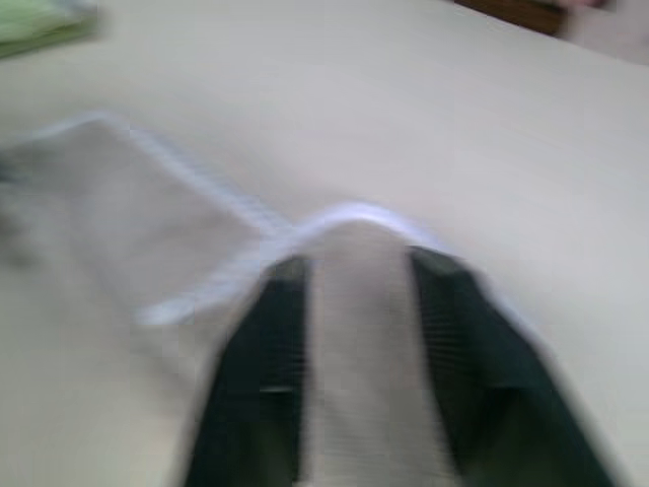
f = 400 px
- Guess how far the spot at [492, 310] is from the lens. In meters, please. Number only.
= 0.070
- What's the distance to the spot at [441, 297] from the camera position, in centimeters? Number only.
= 7.7
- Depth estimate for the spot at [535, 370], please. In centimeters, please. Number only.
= 6.3
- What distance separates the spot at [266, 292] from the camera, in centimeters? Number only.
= 7.7
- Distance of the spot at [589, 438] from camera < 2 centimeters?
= no
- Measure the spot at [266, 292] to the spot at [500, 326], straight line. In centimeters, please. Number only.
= 4.2
